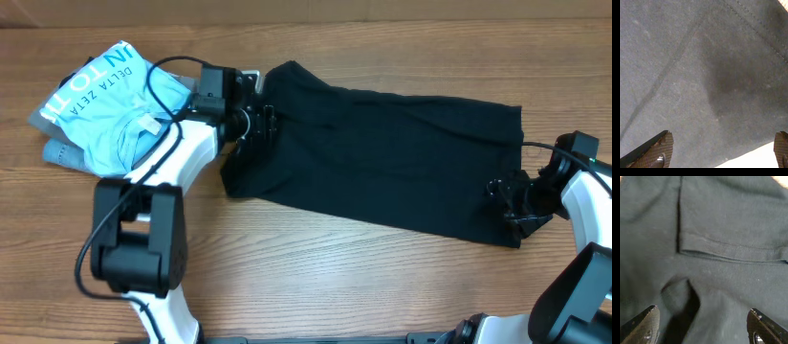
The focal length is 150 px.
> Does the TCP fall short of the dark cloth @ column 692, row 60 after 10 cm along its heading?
No
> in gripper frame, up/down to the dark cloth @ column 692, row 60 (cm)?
3.2 up
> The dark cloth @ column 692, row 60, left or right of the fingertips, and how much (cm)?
2.9 left
